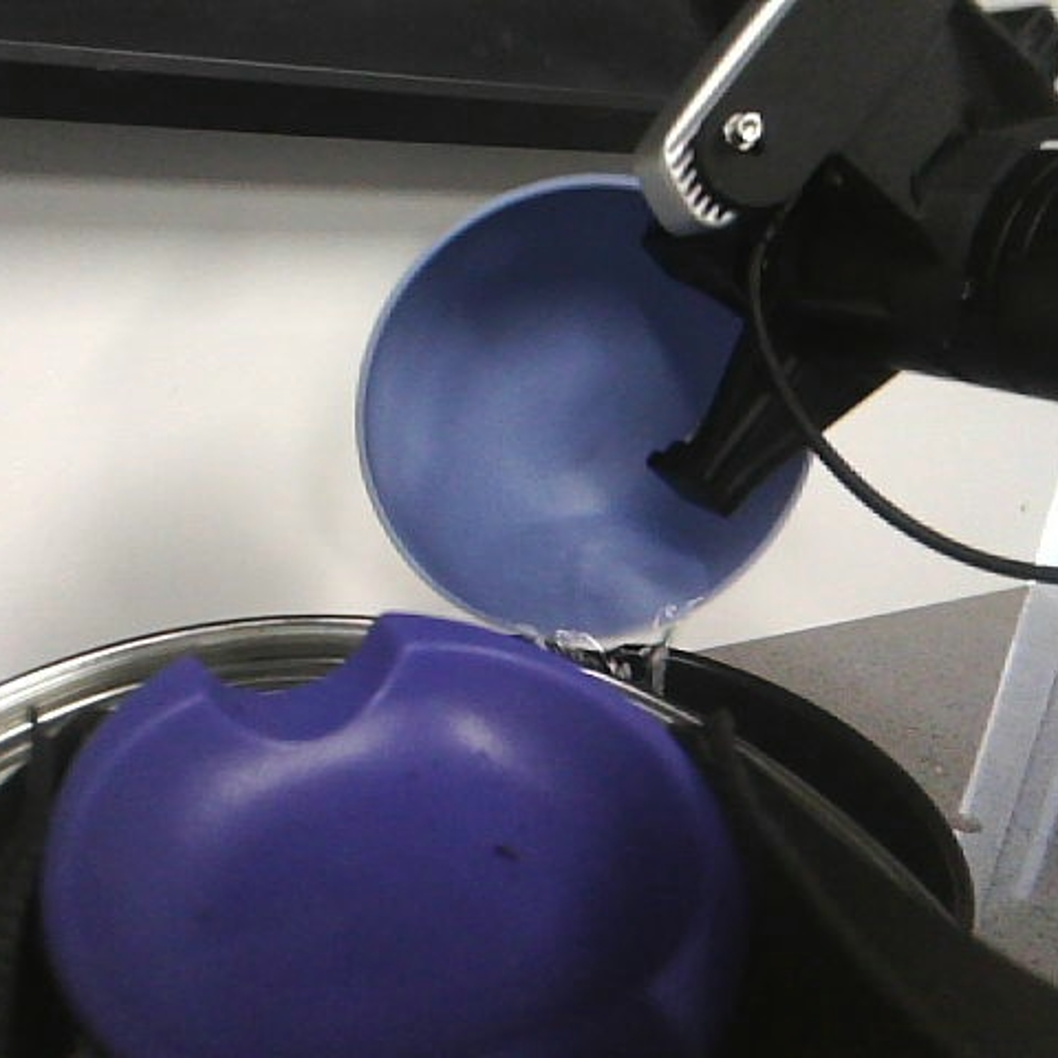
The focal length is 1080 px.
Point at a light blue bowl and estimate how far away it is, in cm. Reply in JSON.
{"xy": [541, 422], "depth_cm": 36.2}
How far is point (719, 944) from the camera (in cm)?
8.5
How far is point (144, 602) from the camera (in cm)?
50.8
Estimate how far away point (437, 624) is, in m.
0.103
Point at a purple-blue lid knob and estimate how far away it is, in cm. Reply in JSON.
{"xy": [397, 862], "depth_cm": 8.8}
